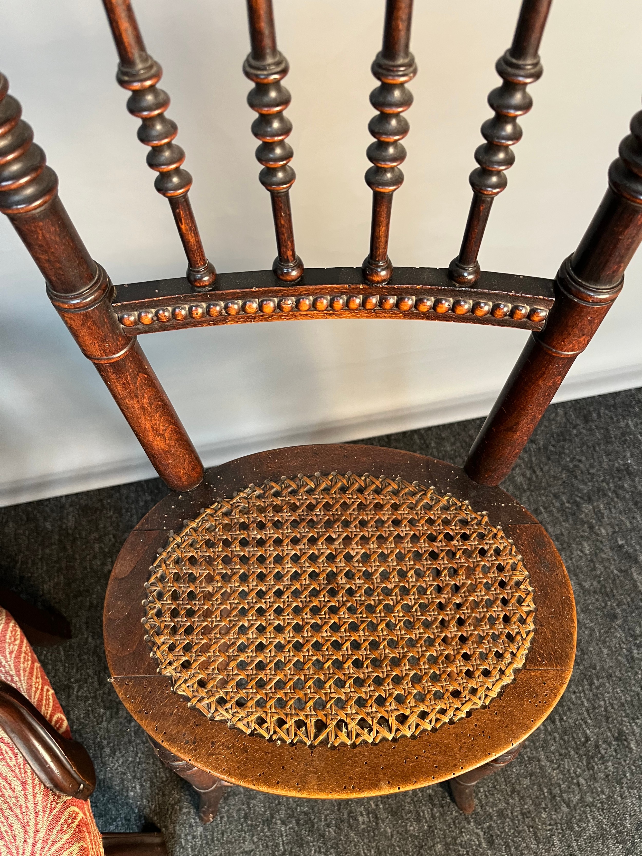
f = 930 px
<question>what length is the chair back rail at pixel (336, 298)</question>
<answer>Approx. 317 millimeters.</answer>
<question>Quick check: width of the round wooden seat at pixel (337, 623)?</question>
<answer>Approx. 379 millimeters.</answer>
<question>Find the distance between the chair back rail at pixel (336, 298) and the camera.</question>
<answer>Approx. 674 millimeters.</answer>
